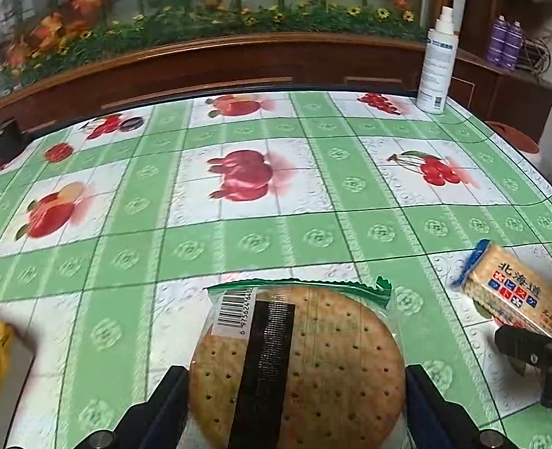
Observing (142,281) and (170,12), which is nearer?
(142,281)

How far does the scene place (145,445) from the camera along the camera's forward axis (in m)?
0.066

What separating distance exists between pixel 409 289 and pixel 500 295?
2.58 inches

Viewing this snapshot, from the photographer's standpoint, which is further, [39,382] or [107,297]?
[107,297]

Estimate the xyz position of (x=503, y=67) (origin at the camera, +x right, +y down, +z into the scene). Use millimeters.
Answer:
(864, -661, 1020)

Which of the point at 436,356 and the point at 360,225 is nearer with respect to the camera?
the point at 436,356

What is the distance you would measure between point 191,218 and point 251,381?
0.650ft

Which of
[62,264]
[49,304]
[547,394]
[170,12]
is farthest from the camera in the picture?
[170,12]

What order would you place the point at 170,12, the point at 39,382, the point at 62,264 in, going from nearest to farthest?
the point at 39,382
the point at 62,264
the point at 170,12

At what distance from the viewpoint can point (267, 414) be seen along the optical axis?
9.1 cm

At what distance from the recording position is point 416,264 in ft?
0.777

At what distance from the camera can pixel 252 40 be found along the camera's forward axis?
3.308 ft

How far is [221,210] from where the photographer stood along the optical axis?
28.6 centimetres

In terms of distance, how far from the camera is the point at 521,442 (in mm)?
128

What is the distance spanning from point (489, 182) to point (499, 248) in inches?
5.83

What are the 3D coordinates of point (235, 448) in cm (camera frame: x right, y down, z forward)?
(-1.3, 6.6, 8.5)

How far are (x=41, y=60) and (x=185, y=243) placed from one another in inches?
46.27

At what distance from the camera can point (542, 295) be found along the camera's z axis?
18.5 centimetres

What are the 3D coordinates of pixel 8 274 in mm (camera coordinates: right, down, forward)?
(-245, 33, 237)

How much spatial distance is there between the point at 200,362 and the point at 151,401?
0.025 metres

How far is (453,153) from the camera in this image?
1.224ft

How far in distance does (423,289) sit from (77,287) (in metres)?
0.254

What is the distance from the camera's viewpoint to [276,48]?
40.99 inches
